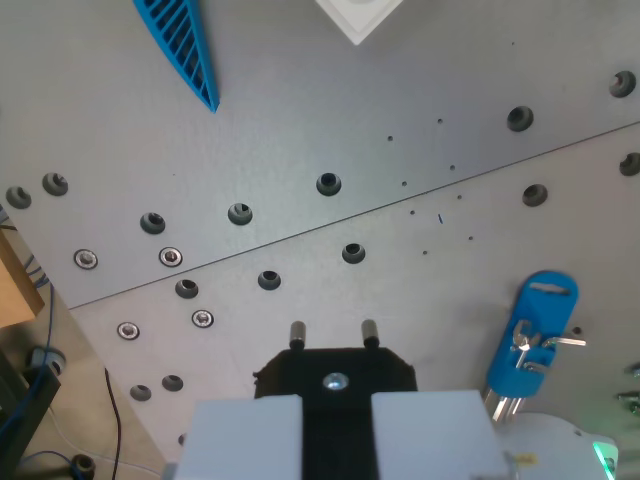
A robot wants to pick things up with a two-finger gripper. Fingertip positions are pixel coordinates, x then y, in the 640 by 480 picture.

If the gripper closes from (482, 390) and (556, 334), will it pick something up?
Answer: No

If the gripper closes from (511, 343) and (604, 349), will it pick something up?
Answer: No

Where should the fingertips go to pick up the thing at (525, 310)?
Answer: [[487, 353], [589, 352]]

